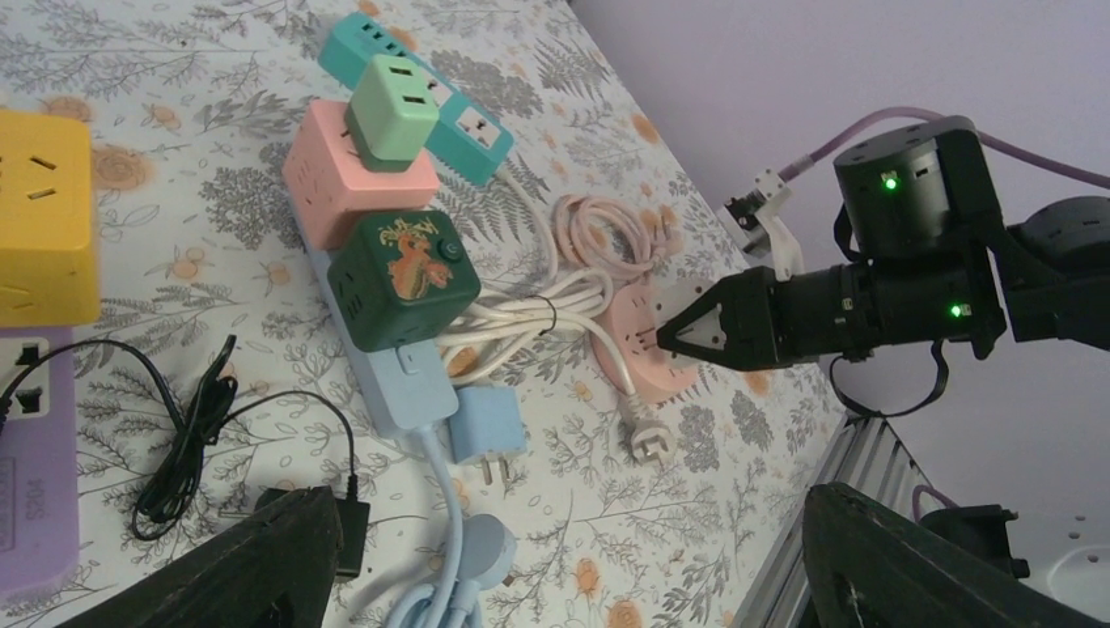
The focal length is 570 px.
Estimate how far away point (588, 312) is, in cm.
44.5
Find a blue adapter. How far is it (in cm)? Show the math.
Pixel: (487, 432)
Edge pixels: (450, 440), (523, 427)
Apparent span = √((523 − 450)² + (440 − 427)²) = 74 px
Physical span ≈ 4.5 cm
Distance from the camera = focal length × physical span ÷ apparent span = 570 × 4.5 ÷ 74 = 34.7 cm
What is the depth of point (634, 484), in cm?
42.6
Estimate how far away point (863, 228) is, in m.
0.33
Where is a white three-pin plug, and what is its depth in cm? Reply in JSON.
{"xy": [651, 442], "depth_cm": 44.7}
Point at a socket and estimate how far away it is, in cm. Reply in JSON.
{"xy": [635, 360], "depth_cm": 45.2}
